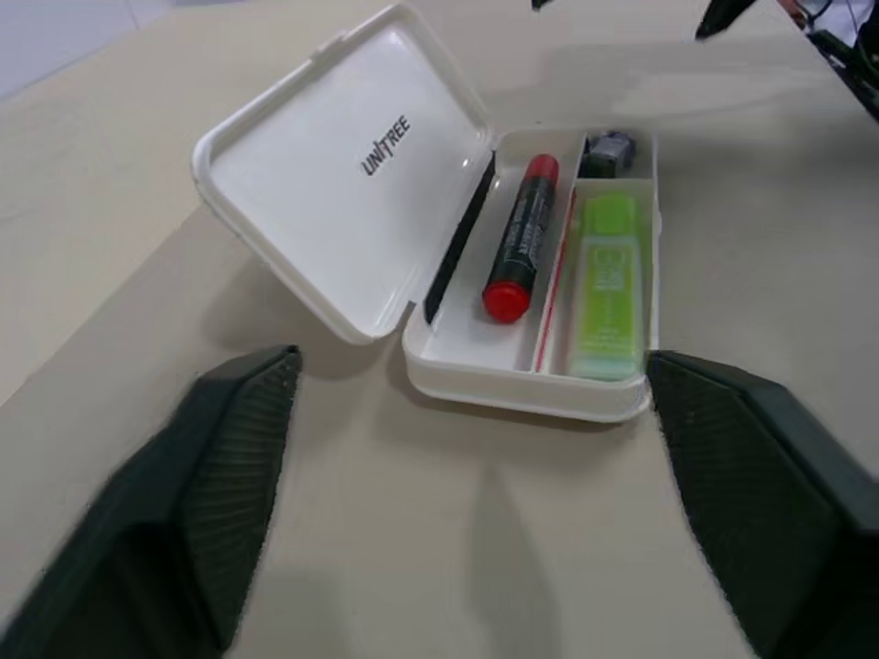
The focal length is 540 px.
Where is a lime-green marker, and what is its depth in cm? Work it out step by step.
Location: (606, 350)
Opposite edges: (574, 284), (641, 289)
Span in the image = √((641 - 574)² + (289 - 284)²) = 67 px
True span ≈ 2.5 cm
Depth = focal length × true span / span in the image = 540 × 2.5 / 67 = 20.1 cm
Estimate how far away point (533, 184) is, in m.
0.268
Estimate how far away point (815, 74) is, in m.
0.353
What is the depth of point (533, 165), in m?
0.286
